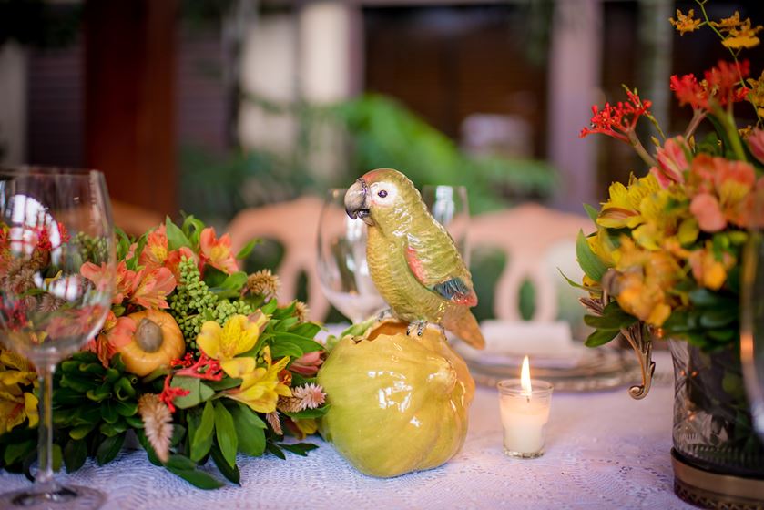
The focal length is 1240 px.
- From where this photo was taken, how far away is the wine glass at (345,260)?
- 118.1 centimetres.
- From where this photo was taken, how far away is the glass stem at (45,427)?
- 86.4 centimetres.
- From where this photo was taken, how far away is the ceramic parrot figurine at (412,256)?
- 99.7 centimetres.
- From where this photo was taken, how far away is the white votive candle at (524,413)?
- 99.8 centimetres.
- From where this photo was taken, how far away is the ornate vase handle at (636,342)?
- 95.1 centimetres.
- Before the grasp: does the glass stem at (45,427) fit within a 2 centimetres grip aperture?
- Yes
